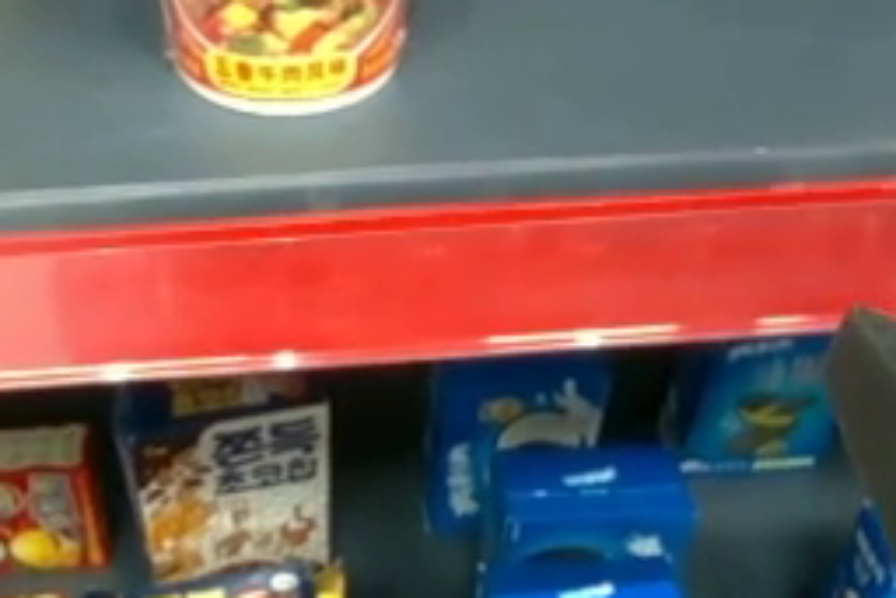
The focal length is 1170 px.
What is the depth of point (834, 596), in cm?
62.4
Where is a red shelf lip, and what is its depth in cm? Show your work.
Position in the image: (446, 281)
Edge pixels: (288, 217), (298, 363)
Size in pixels = sqrt((298 - 288)^2 + (363 - 217)^2) = 146 px
Physical size ≈ 3.9 cm
Distance = focal length * physical size / size in pixels = 1170 * 3.9 / 146 = 31.3 cm
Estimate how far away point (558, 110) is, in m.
0.325
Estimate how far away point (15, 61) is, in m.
0.346
